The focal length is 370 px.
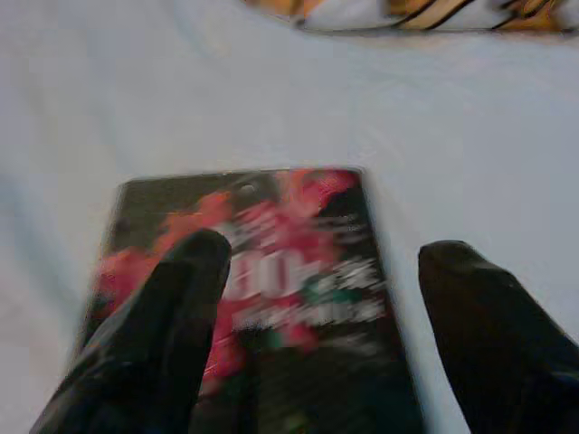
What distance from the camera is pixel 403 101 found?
0.304m

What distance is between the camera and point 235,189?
230 mm

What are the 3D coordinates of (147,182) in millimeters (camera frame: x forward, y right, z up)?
(241, -96, 23)

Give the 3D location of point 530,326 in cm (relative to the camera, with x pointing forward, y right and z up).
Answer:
(6.3, 4.1, -1.9)

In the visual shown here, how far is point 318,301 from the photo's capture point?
0.186 meters

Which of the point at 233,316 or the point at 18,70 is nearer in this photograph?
the point at 233,316

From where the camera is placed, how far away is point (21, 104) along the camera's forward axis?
31.3 centimetres

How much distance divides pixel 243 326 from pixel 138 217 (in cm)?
9.8

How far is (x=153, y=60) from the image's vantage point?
0.353 meters

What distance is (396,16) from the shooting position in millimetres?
347

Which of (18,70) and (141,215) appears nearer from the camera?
(141,215)

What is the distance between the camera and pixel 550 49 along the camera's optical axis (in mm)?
344

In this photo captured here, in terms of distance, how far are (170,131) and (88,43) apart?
0.606 feet

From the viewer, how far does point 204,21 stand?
0.395 metres

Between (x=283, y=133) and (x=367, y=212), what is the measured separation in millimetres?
101

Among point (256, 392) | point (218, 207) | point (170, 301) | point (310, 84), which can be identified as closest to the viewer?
point (170, 301)

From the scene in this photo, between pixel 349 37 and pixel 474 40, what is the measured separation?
121mm

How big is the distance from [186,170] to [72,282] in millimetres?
101

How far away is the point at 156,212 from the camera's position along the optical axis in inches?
8.82

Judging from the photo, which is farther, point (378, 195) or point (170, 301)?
point (378, 195)

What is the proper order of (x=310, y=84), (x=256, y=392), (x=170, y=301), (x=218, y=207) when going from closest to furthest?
(x=170, y=301)
(x=256, y=392)
(x=218, y=207)
(x=310, y=84)

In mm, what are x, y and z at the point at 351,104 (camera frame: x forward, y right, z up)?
(303, 48, 94)

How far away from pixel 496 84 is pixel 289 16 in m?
0.215
